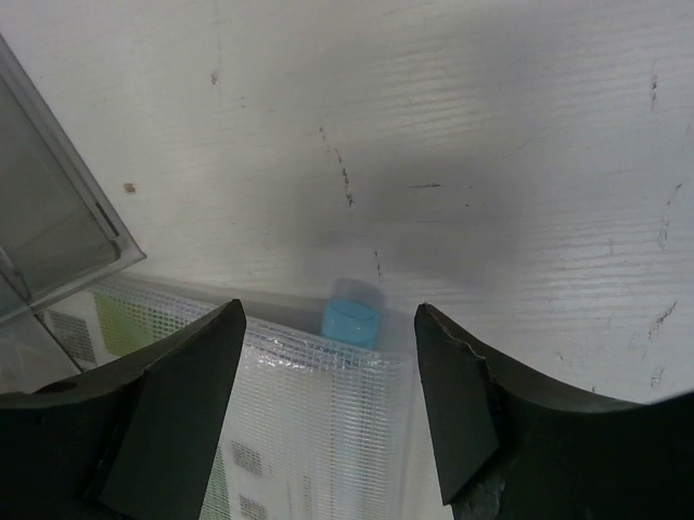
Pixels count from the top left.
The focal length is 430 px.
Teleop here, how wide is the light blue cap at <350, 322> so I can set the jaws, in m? about 0.023 metres
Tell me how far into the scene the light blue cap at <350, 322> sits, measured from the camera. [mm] about 175 millimetres
